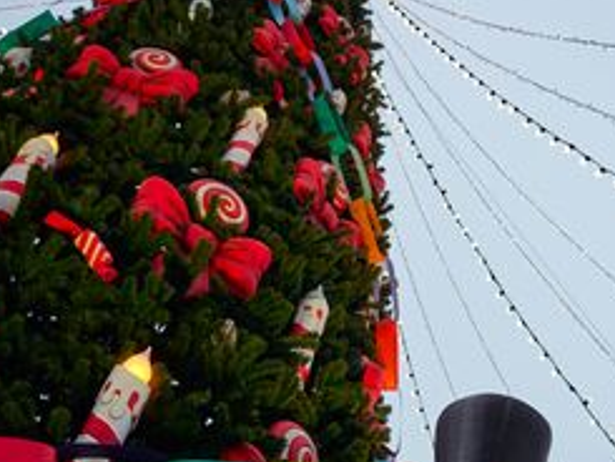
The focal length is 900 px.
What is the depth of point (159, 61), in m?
2.913
